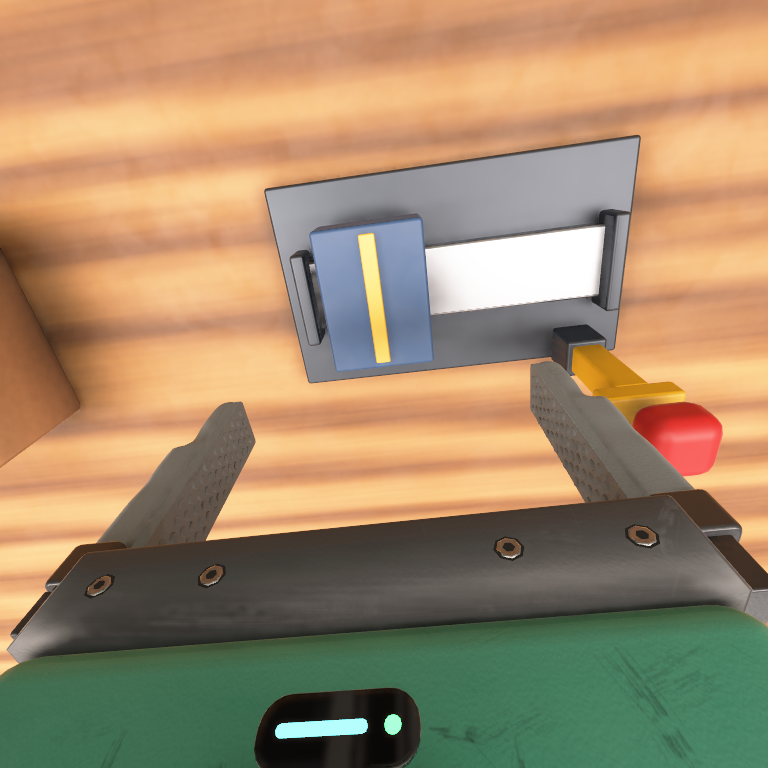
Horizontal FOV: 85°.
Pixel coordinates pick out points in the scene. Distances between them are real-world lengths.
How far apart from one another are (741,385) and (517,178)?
0.718 ft

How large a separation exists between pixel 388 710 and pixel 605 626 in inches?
1.16

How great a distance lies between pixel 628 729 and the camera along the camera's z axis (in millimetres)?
44

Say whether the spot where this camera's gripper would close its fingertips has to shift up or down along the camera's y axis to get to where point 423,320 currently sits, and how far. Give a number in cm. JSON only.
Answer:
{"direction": "up", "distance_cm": 4.2}

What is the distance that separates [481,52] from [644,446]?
211 millimetres

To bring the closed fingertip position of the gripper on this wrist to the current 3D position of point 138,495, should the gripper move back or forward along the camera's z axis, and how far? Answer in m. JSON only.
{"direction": "back", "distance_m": 0.047}

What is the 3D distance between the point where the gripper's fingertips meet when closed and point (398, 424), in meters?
0.15

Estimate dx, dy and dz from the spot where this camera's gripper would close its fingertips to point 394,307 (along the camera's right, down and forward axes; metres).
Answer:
(0.005, -0.048, 0.054)

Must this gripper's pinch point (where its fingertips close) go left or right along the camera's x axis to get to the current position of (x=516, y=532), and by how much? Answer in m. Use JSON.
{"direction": "right", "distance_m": 0.022}

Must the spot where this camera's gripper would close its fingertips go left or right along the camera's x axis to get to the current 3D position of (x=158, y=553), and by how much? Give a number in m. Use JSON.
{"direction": "left", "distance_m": 0.043}

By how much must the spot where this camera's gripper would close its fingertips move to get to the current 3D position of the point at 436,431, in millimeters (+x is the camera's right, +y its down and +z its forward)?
(38, 27, 146)

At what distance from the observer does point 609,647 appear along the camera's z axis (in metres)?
0.05

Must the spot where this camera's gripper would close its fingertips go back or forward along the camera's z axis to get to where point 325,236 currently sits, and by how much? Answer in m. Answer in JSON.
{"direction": "forward", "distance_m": 0.039}

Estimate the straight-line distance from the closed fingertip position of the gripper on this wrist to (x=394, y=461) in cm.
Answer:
16.7

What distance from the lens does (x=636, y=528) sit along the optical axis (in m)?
0.07

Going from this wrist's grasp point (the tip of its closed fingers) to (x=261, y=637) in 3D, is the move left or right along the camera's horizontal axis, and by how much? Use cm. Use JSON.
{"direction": "left", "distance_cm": 1.9}

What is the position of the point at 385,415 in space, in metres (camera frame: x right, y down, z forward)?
(0.001, 0.023, 0.305)

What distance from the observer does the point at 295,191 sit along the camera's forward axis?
0.23 metres

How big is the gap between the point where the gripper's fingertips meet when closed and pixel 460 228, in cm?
12.6

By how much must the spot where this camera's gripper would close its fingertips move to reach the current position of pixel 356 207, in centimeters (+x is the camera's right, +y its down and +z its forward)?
(-1.6, -10.6, 6.6)
